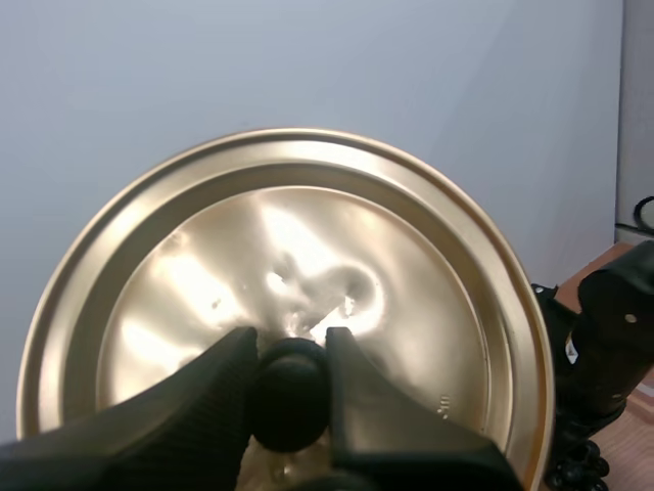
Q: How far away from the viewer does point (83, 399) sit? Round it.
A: 13 centimetres
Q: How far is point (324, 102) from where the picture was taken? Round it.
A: 41 centimetres
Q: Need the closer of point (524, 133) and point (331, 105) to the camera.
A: point (331, 105)
